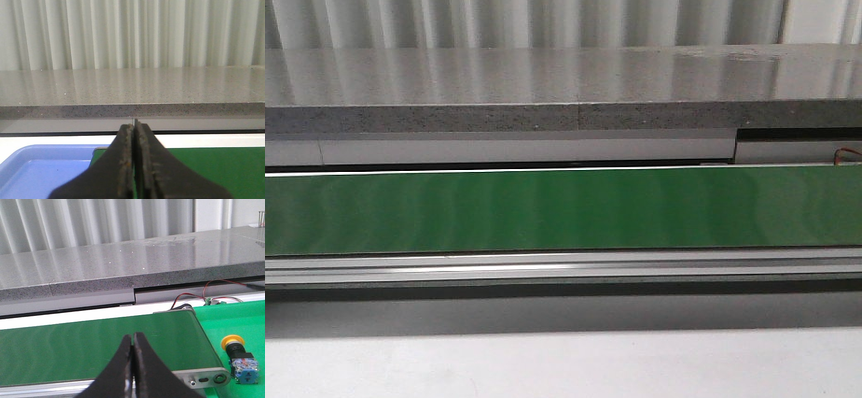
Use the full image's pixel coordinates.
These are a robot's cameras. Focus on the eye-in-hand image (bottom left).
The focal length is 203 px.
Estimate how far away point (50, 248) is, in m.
1.032
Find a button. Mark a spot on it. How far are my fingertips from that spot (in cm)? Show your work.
Where the fingertips would meet: at (136, 349), depth: about 11.7 cm
Button: at (241, 358), depth: about 31.9 cm
Ahead = object depth - fingertip depth = 31.9 - 11.7 = 20.2 cm
Right of the fingertips: about 16.8 cm
Down from the fingertips: about 6.9 cm
Distance = sqrt(ahead^2 + right^2 + down^2) = sqrt(20.2^2 + 16.8^2 + 6.9^2) = 27.2 cm
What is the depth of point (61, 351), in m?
0.330
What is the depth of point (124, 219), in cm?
99.4
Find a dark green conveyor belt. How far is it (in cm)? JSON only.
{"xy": [99, 348], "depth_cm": 32.4}
